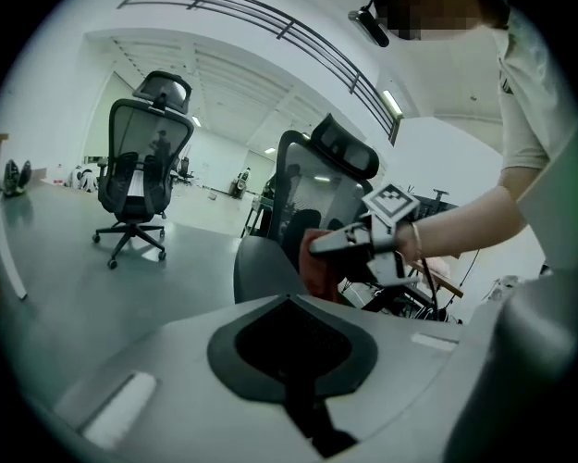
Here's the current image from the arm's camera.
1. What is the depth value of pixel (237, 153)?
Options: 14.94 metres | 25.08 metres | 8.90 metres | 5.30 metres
5.30 metres
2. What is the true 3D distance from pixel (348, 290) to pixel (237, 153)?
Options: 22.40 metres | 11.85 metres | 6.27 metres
6.27 metres
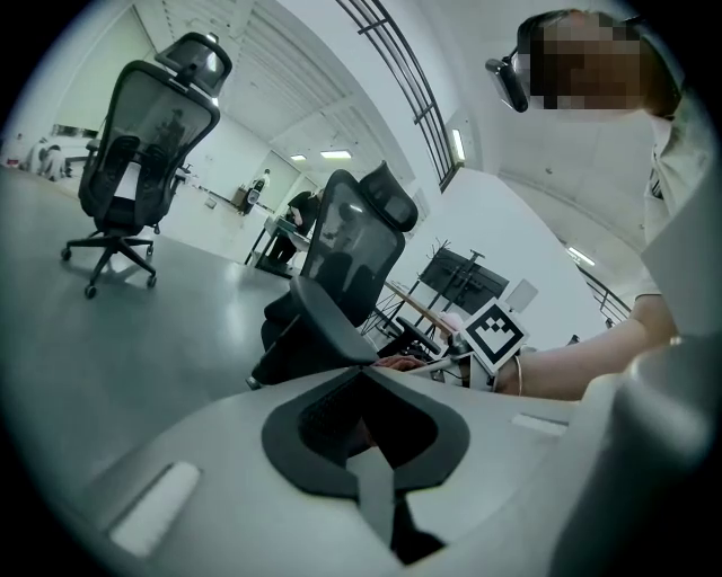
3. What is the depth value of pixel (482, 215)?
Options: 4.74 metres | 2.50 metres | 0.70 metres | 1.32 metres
2.50 metres
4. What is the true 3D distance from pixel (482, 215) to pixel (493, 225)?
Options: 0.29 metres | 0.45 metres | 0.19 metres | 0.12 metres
0.29 metres
